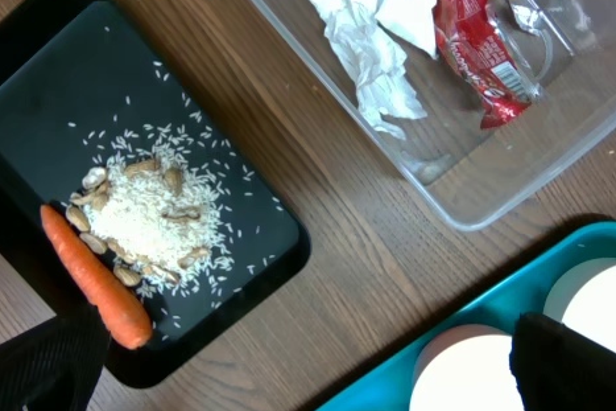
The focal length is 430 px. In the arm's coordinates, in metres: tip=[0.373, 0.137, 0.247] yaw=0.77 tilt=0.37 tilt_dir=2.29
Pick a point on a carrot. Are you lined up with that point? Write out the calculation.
Carrot: pixel (125, 319)
Spot straight below the gripper: (303, 190)
Offset right in the picture ≈ -0.134 m
Offset up in the picture ≈ -0.097 m
Picture right, in the arm's axes = (cos(yaw), sin(yaw)) = (cos(0.77), sin(0.77)) = (0.718, 0.696)
Picture up, in the arm's axes = (-sin(yaw), cos(yaw)) = (-0.696, 0.718)
Move = offset right × picture right + offset up × picture up = -0.134 × (0.718, 0.696) + (-0.097) × (-0.696, 0.718) = (-0.029, -0.163) m
Goal = tip + move = (0.373, 0.137) + (-0.029, -0.163) = (0.344, -0.026) m
Length of the move = √((-0.029)² + (-0.163)²) = 0.166 m
Lined up (within 0.02 m)? 0.166 ≥ 0.02, so no
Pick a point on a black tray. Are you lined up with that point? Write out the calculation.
Black tray: pixel (52, 72)
Spot straight below the gripper: (303, 190)
Offset right in the picture ≈ -0.197 m
Offset up in the picture ≈ 0.090 m
Picture right, in the arm's axes = (cos(yaw), sin(yaw)) = (cos(0.77), sin(0.77)) = (0.718, 0.696)
Picture up, in the arm's axes = (-sin(yaw), cos(yaw)) = (-0.696, 0.718)
Move = offset right × picture right + offset up × picture up = -0.197 × (0.718, 0.696) + 0.090 × (-0.696, 0.718) = (-0.204, -0.072) m
Goal = tip + move = (0.373, 0.137) + (-0.204, -0.072) = (0.169, 0.065) m
Length of the move = √((-0.204)² + (-0.072)²) = 0.216 m
Lined up (within 0.02 m)? 0.216 ≥ 0.02, so no
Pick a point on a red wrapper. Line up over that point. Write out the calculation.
Red wrapper: pixel (471, 45)
Spot straight below the gripper: (303, 190)
Offset right in the picture ≈ 0.120 m
Offset up in the picture ≈ 0.111 m
Picture right, in the arm's axes = (cos(yaw), sin(yaw)) = (cos(0.77), sin(0.77)) = (0.718, 0.696)
Picture up, in the arm's axes = (-sin(yaw), cos(yaw)) = (-0.696, 0.718)
Move = offset right × picture right + offset up × picture up = 0.120 × (0.718, 0.696) + 0.111 × (-0.696, 0.718) = (0.009, 0.163) m
Goal = tip + move = (0.373, 0.137) + (0.009, 0.163) = (0.382, 0.300) m
Length of the move = √(0.009² + 0.163²) = 0.163 m
Lined up before the move (within 0.02 m)? 0.163 ≥ 0.02, so no
